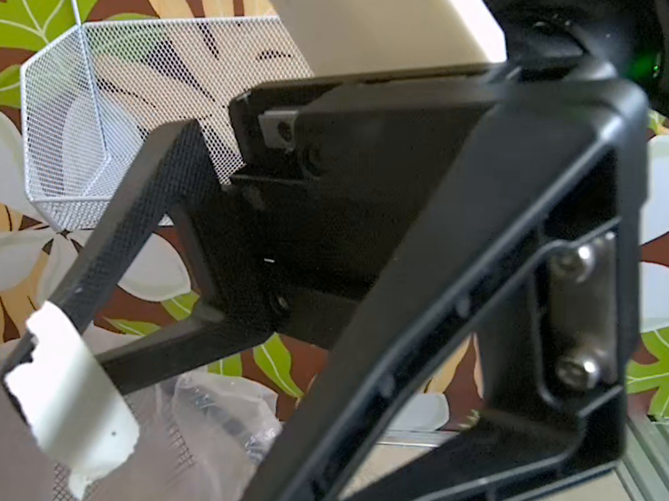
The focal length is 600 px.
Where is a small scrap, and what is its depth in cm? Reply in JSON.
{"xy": [71, 407], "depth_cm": 13.3}
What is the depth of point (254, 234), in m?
0.177
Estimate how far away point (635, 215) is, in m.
0.092
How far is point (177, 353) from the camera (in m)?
0.163
